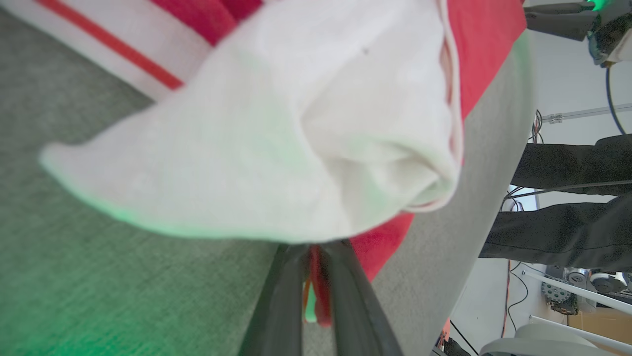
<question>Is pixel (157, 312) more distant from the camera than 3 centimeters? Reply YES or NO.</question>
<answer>YES.</answer>
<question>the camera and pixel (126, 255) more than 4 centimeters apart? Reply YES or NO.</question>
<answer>YES.</answer>
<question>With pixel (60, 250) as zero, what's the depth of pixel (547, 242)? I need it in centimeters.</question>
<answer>71 centimeters.</answer>
